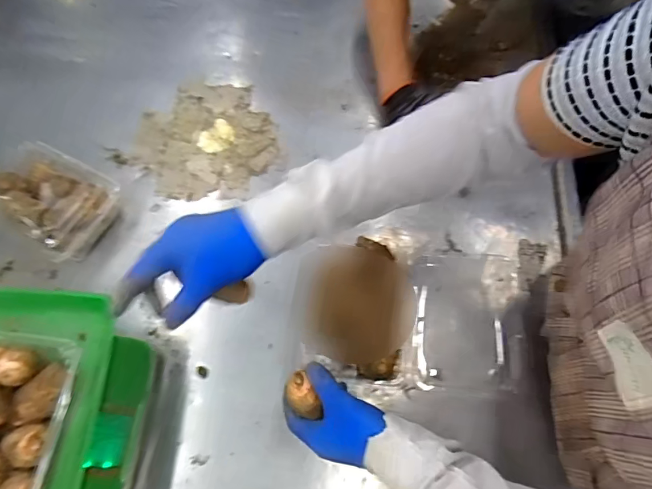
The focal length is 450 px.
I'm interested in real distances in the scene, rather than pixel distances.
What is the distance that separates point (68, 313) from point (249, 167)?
326mm

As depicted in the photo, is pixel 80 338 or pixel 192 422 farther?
pixel 192 422

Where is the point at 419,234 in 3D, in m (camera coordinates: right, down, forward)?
(0.137, -0.015, 0.654)

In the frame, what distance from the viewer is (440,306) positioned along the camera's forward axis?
0.605 m

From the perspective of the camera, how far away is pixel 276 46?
79.1 centimetres

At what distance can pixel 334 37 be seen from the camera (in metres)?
0.808

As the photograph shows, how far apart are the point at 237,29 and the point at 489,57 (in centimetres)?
44.8

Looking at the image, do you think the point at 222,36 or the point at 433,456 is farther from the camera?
the point at 222,36

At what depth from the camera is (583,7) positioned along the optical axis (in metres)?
0.769

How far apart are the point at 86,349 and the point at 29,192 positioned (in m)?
0.265

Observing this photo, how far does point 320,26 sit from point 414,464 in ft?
2.415

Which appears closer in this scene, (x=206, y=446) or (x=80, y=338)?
(x=80, y=338)

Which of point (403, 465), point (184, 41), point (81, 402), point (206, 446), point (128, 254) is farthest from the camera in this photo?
point (184, 41)

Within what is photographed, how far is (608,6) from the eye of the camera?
2.427 feet

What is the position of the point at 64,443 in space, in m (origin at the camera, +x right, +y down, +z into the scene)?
(-0.275, 0.209, 0.477)

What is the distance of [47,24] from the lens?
822 mm

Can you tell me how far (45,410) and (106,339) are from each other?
0.301 ft

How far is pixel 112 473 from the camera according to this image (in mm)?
512

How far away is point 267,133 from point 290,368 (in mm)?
368

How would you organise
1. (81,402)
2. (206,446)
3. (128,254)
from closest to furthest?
(81,402), (206,446), (128,254)

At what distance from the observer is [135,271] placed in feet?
1.251

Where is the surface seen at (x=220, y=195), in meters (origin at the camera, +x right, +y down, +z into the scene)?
(-0.161, -0.076, 0.681)

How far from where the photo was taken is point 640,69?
0.269 meters
